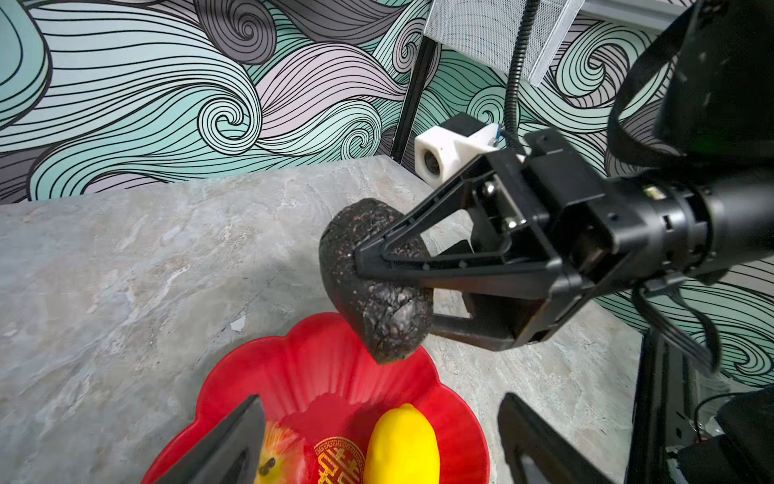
Question: To put the bowl @ 319,368 at the lemon, which way in the frame must it move? Answer with up or down.
Answer: down

Question: which direction in depth does the lemon travel to get to the avocado: farther from the camera or closer to it?
Answer: closer

Question: The bowl @ 319,368 is fixed. To meet it, should the avocado go farther from the camera or closer to the camera? Reply with one of those two words.
Answer: farther

Question: Relative to the gripper, is the bowl @ 319,368 on the right or the left in this photo?
Answer: left

Question: As pictured, is the lemon to the left or the right of the gripper fingers?
Answer: right

Question: Is the shortest distance from the avocado to the gripper's pointing ray at most 4 cm? Yes or no?
Answer: yes

